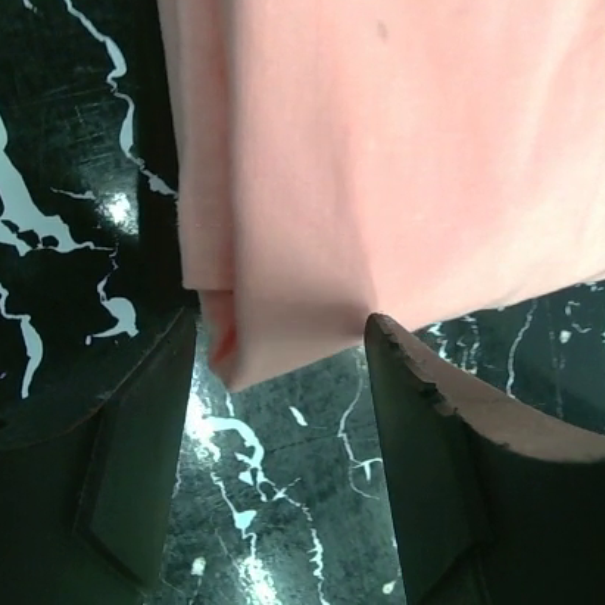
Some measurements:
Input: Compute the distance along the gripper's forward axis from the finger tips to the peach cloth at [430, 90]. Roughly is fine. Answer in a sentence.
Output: Moving straight along its axis, the tool tip reaches the level of the peach cloth at [430, 90] after 6 centimetres.
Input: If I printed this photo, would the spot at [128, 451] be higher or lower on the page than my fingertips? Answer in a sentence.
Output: In the photo, the spot at [128, 451] appears lower than the fingertips.
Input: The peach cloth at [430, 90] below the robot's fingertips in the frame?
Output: No.
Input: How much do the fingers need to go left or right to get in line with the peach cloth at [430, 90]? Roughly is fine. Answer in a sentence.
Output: Seen from the wrist camera, the peach cloth at [430, 90] is offset from the fingertips by 4 centimetres to the right.
